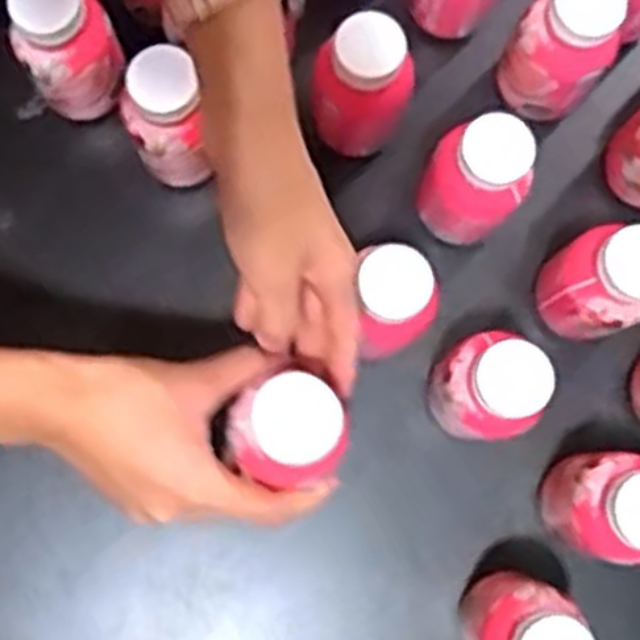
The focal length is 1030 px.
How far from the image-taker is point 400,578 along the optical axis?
25.91 inches

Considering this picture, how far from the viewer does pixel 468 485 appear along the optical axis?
2.176ft

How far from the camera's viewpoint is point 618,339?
672 millimetres

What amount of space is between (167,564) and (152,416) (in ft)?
0.616

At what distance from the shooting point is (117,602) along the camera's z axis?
640mm

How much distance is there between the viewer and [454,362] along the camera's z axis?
1.881ft

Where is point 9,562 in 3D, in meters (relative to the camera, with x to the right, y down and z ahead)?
(-0.195, 0.151, 0.652)

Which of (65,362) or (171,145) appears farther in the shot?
(171,145)

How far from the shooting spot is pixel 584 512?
56.6 centimetres

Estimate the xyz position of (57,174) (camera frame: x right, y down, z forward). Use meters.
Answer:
(-0.181, -0.101, 0.699)

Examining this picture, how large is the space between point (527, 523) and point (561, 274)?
166mm

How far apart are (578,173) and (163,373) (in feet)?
1.100

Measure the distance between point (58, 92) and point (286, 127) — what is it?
242 millimetres

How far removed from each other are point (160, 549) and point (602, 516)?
26.8 cm

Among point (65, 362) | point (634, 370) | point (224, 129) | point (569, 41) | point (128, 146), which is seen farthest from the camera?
point (128, 146)

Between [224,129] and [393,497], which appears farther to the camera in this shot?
[393,497]

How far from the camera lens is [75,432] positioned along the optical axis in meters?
0.480

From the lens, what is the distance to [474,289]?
2.217 feet

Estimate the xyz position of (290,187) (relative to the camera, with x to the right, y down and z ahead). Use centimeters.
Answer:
(-1.3, -5.7, 43.5)

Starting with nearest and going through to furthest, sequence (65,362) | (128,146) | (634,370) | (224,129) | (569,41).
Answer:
1. (224,129)
2. (65,362)
3. (569,41)
4. (634,370)
5. (128,146)

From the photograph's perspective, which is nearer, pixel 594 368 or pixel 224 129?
pixel 224 129

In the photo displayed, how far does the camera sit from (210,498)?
0.487m

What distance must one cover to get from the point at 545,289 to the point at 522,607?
0.187 meters
